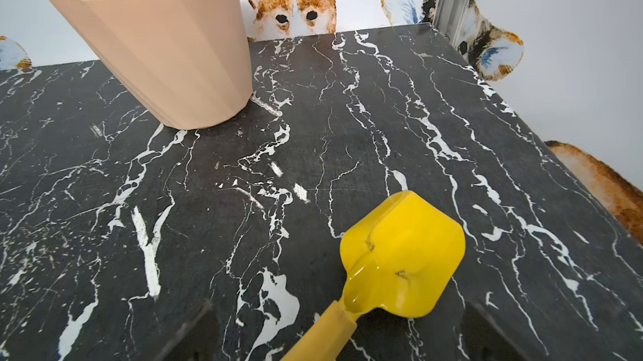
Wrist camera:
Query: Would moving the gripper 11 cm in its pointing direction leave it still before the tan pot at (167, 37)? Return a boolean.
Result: True
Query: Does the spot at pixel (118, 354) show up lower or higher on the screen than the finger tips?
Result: The spot at pixel (118, 354) is lower in the frame.
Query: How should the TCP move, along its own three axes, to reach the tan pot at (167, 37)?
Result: Move 5.1 in left, 3.3 in up and 5.6 in forward.
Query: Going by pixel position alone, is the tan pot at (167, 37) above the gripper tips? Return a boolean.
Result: True.
